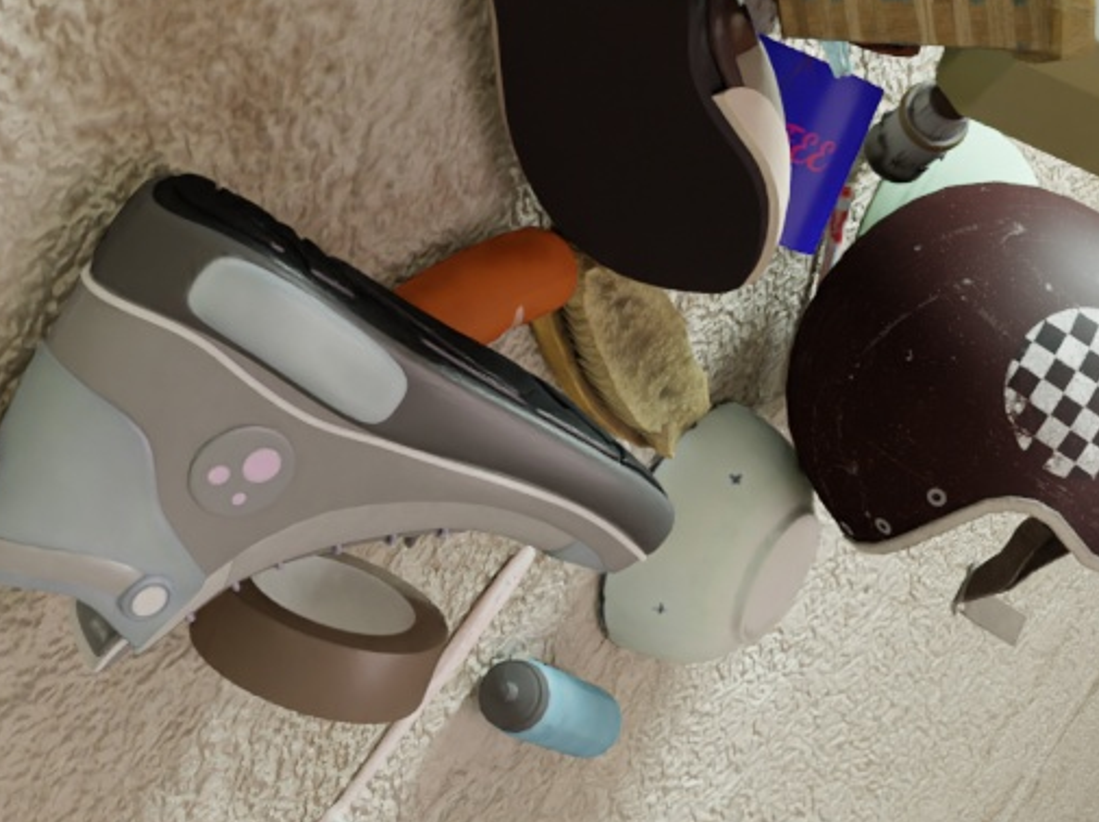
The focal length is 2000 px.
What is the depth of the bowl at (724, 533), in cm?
112.0
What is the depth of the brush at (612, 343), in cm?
93.3
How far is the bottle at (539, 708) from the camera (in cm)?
104.4
